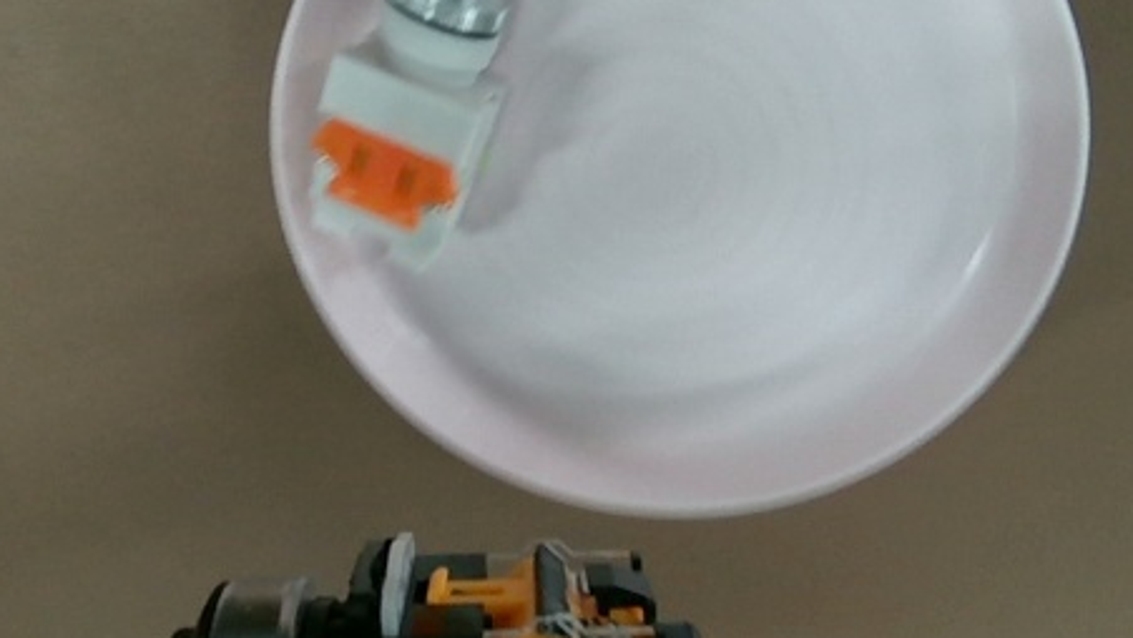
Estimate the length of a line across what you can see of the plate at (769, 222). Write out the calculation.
Actual span ≈ 18.1 cm
Opposite edges: (272, 129), (1086, 129)
Apparent span = 1086 - 272 = 814 px
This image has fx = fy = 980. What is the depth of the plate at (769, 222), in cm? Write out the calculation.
Distance = focal length × actual span / apparent span = 980 × 18.1 / 814 = 21.8 cm
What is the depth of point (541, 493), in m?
0.298
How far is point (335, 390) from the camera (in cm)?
29.8
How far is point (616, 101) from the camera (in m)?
0.235
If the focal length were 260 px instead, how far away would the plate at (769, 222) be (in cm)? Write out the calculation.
Distance = focal length × actual span / apparent span = 260 × 18.1 / 814 = 5.8 cm
